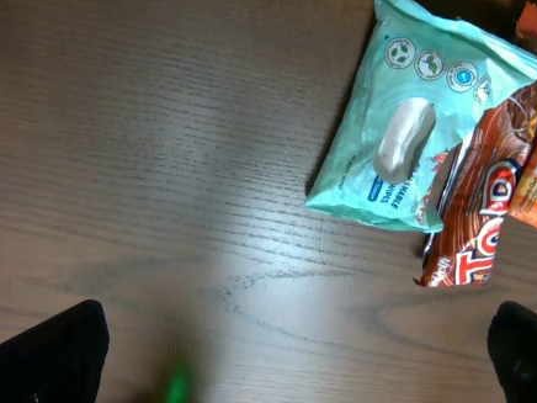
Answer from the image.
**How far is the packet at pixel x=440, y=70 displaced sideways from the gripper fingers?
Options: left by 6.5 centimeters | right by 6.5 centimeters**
right by 6.5 centimeters

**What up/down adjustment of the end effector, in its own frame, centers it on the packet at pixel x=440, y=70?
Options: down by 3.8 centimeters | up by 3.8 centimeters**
up by 3.8 centimeters

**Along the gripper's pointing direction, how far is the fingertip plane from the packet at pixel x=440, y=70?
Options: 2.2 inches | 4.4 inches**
4.4 inches

